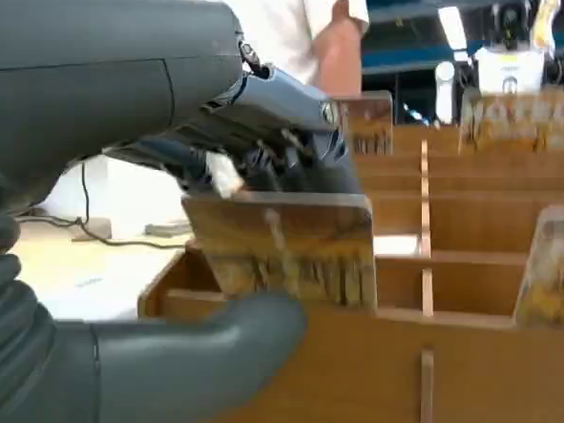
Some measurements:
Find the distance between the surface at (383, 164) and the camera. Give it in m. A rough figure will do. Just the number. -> 0.23
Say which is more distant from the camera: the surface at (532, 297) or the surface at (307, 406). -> surface at (307, 406)
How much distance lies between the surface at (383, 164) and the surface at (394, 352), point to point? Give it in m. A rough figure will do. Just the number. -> 0.13
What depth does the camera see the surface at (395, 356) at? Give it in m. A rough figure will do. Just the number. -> 0.13
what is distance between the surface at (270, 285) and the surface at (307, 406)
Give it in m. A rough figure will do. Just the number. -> 0.04
